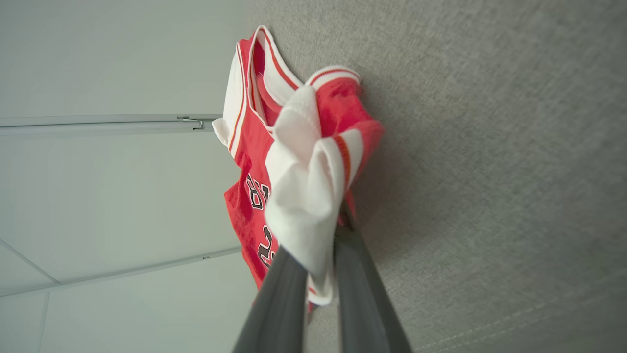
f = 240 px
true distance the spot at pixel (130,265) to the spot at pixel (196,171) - 59cm.
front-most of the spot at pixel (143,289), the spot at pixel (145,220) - The spot at pixel (145,220).
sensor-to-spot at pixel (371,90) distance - 12cm.
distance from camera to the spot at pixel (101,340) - 89cm.
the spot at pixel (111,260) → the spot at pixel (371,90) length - 123cm.
